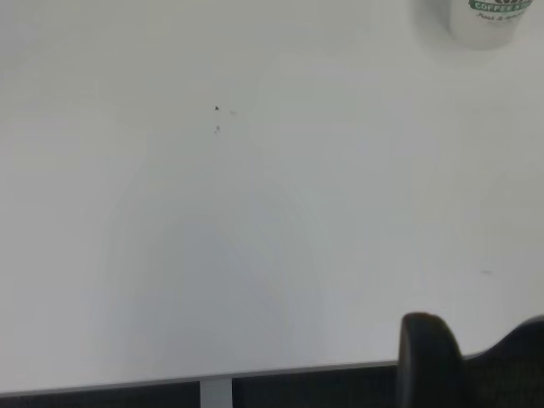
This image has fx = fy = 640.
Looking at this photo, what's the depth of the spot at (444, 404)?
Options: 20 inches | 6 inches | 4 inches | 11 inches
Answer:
4 inches
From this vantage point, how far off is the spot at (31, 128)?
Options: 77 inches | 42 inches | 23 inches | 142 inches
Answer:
23 inches
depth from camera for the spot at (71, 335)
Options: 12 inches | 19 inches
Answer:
19 inches
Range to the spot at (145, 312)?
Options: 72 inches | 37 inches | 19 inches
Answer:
19 inches
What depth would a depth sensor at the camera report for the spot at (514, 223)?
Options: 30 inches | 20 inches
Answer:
20 inches
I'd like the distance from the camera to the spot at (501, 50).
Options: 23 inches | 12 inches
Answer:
23 inches
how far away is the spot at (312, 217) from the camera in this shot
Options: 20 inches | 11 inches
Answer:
20 inches
